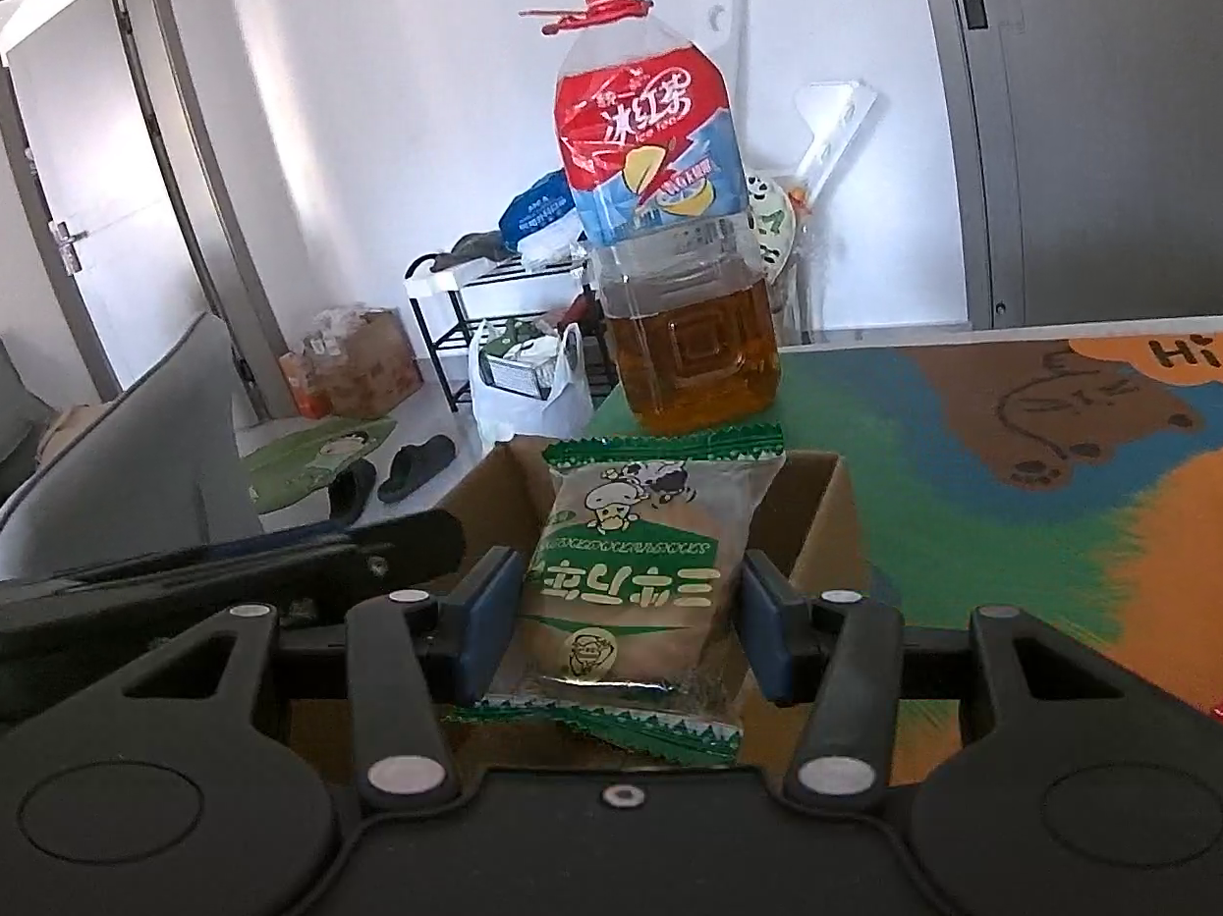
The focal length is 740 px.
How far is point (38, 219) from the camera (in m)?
1.69
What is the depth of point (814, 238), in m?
1.92
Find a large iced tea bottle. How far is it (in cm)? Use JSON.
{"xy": [643, 120], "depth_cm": 40.7}
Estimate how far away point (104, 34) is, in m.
2.02
